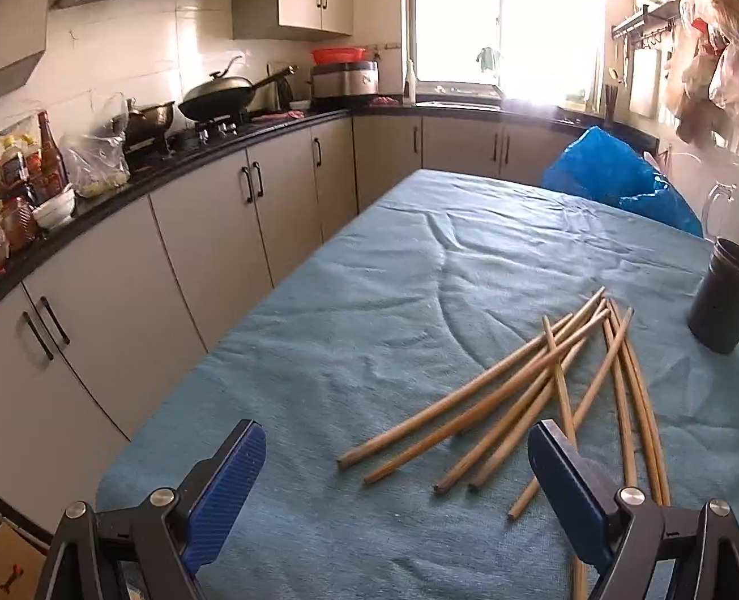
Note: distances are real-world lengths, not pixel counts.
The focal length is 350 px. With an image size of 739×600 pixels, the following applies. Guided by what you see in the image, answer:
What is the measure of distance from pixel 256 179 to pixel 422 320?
1000 mm

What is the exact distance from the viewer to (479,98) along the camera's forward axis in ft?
5.509

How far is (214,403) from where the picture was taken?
0.728 feet

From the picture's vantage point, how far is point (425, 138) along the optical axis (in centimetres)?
148.4

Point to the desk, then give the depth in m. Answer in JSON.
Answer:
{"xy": [344, 299], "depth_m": 0.313}

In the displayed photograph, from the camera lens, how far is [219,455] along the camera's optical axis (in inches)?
3.35

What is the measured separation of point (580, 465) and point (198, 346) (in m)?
1.098

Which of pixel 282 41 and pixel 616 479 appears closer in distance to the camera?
pixel 616 479

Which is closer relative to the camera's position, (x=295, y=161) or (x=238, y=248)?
(x=238, y=248)

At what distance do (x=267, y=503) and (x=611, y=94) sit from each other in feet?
6.962

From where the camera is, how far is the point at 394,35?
1662 millimetres

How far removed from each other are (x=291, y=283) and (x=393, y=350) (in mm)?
135

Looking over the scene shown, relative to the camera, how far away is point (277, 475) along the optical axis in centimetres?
17.7

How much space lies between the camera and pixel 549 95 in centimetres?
158.9

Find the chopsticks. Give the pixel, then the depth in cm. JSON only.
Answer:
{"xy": [520, 394], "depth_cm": 21.4}

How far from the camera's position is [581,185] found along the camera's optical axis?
0.727 m

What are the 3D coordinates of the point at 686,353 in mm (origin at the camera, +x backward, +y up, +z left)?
(-226, -45, -302)

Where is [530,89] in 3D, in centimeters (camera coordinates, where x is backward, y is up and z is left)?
(-162.1, 127.0, -90.9)

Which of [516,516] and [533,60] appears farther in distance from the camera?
[533,60]
